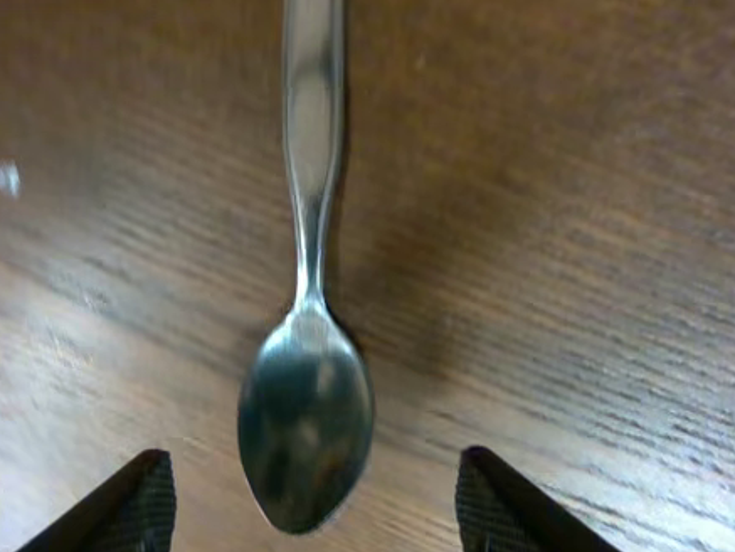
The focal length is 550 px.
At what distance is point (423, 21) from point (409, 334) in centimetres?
5.3

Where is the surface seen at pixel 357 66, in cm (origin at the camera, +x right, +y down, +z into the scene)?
(-0.2, -3.3, 8.8)

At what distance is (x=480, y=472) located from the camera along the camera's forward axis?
0.084 meters

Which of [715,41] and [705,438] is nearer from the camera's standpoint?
[715,41]

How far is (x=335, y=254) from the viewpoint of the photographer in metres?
0.100

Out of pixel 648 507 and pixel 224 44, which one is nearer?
pixel 224 44

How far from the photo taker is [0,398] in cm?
12.6

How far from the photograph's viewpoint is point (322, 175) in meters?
0.095

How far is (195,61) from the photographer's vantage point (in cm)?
9.0

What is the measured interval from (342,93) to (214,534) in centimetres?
10.9

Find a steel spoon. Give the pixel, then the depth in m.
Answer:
(308, 408), 0.104 m

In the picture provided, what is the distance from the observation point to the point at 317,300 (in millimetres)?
103

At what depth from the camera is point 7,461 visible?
13.4 centimetres

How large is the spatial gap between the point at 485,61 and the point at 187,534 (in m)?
0.127

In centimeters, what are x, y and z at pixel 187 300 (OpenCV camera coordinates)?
(-3.7, 0.5, 10.8)

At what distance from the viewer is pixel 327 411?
10.5 cm

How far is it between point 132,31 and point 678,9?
84 mm
